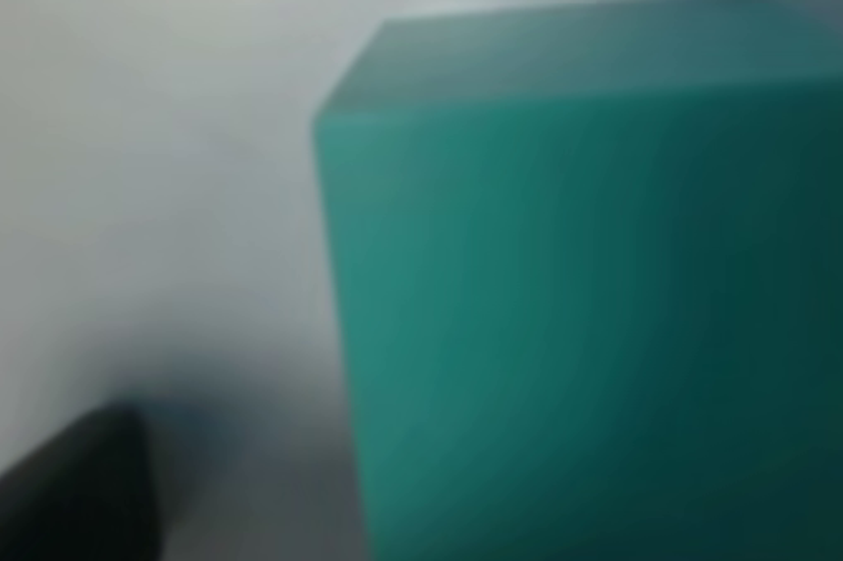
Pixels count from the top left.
Q: need to line up on the teal cube at (606, 306), how much each way
Measure in centimetres. Use a full sentence.
A: Along its own axes, the gripper should go toward the teal cube at (606, 306) by 0.4cm to the right and 3.8cm up.
Q: Say the depth of the teal cube at (606, 306). Measure in centimetres. Use a full sentence.
A: The camera depth at the teal cube at (606, 306) is 7.3cm.
